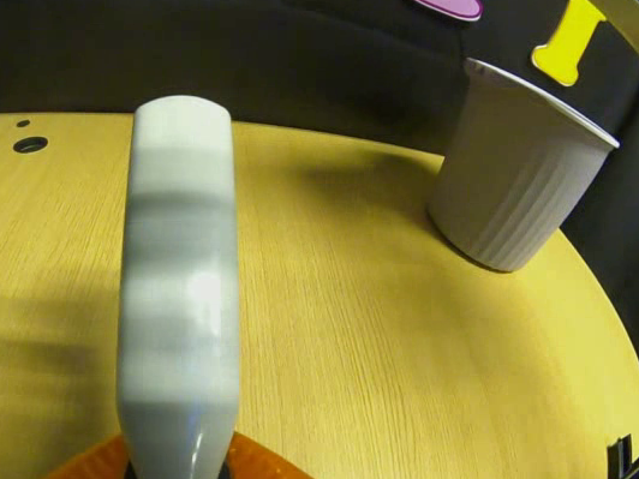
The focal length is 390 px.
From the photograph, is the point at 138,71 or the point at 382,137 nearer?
the point at 138,71

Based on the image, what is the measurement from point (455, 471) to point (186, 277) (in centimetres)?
29.7

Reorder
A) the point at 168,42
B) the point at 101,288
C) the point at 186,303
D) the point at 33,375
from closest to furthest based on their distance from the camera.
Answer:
the point at 186,303 < the point at 33,375 < the point at 101,288 < the point at 168,42

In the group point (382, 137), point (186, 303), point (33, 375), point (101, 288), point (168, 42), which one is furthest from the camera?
point (382, 137)

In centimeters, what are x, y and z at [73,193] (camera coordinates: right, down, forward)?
(-27.4, -6.4, 36.9)

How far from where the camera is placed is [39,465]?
154 mm

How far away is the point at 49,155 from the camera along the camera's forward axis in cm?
41.8

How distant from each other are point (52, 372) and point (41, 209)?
22.7 centimetres

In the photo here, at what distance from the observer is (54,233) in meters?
0.313

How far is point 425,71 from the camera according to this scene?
1.926ft

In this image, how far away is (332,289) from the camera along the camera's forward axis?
1.209 feet

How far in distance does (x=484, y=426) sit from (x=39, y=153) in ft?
2.136

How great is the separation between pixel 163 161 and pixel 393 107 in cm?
59.8

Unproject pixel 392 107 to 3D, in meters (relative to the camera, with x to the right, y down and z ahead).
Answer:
(0.143, -0.255, 0.636)

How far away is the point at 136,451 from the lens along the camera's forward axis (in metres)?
0.086

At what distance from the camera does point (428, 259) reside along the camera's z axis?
1.500ft

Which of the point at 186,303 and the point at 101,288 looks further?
the point at 101,288

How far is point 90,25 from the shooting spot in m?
0.394

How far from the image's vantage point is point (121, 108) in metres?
0.524

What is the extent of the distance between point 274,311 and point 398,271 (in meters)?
0.162

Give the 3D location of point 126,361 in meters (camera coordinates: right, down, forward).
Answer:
(-0.053, 0.040, 0.094)

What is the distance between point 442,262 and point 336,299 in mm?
175

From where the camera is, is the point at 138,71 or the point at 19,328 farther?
the point at 138,71
